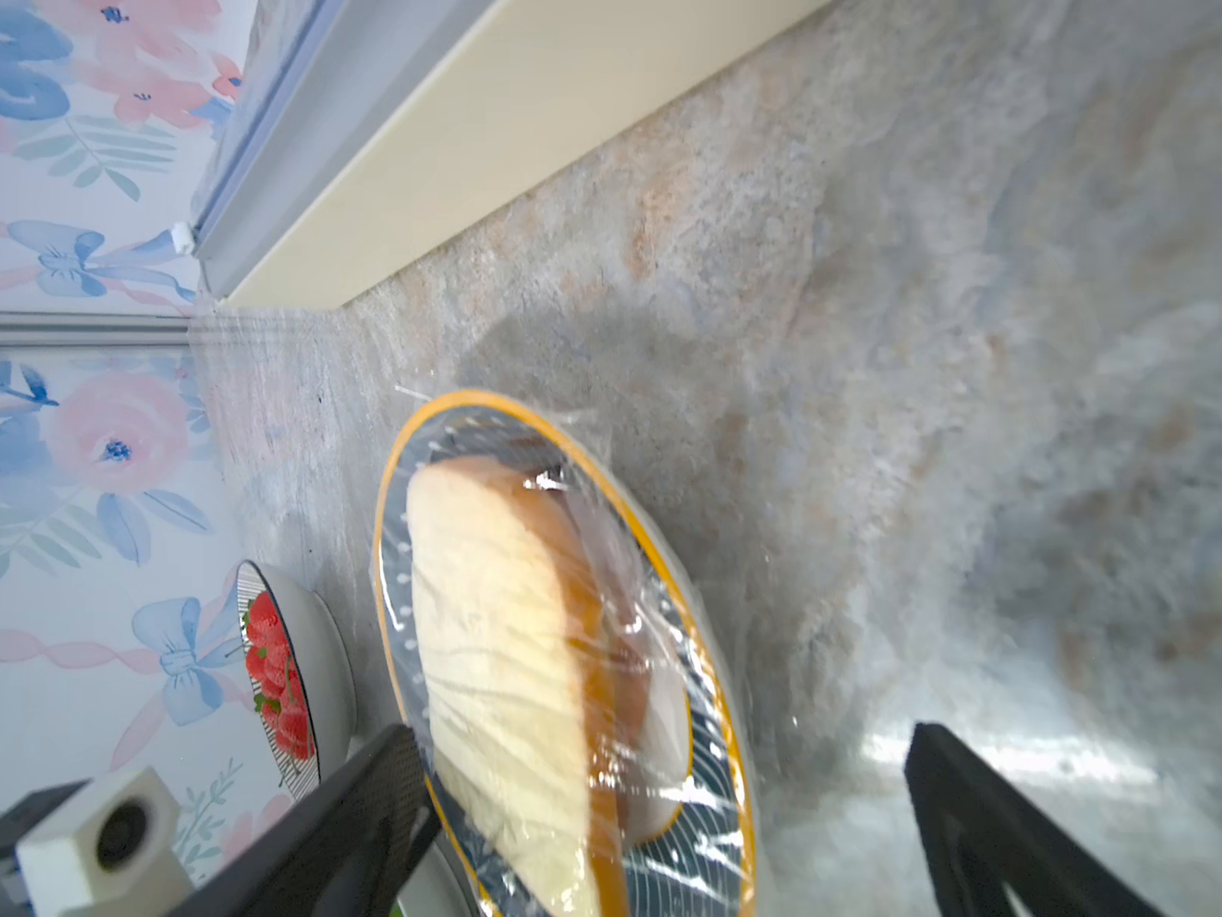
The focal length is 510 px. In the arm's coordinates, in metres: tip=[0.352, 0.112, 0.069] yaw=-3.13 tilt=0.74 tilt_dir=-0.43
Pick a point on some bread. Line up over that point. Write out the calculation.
Bread: at (509, 619)
Where the gripper would land: (816, 629)
Offset right in the picture ≈ -0.082 m
Offset up in the picture ≈ -0.007 m
Picture right, in the arm's axes = (cos(yaw), sin(yaw)) = (cos(-3.13), sin(-3.13)) = (-1.000, -0.012)
Picture up, in the arm's axes = (-sin(yaw), cos(yaw)) = (0.012, -1.000)
Move = offset right * picture right + offset up * picture up = -0.082 * (-1.000, -0.012) + (-0.007) * (0.012, -1.000) = (0.082, 0.008) m
Goal = tip + move = (0.352, 0.112) + (0.082, 0.008) = (0.434, 0.120) m
Distance to move = sqrt(0.082^2 + 0.008^2) = 0.082 m
Already lined up (within 0.02 m)? 0.082 >= 0.02, so no
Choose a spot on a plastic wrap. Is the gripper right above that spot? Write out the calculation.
Plastic wrap: at (555, 660)
Where the gripper would land: (816, 629)
Offset right in the picture ≈ -0.061 m
Offset up in the picture ≈ -0.014 m
Picture right, in the arm's axes = (cos(yaw), sin(yaw)) = (cos(-3.13), sin(-3.13)) = (-1.000, -0.012)
Picture up, in the arm's axes = (-sin(yaw), cos(yaw)) = (0.012, -1.000)
Move = offset right * picture right + offset up * picture up = -0.061 * (-1.000, -0.012) + (-0.014) * (0.012, -1.000) = (0.061, 0.015) m
Goal = tip + move = (0.352, 0.112) + (0.061, 0.015) = (0.413, 0.127) m
Distance to move = sqrt(0.061^2 + 0.015^2) = 0.063 m
Lined up (within 0.02 m)? 0.063 >= 0.02, so no
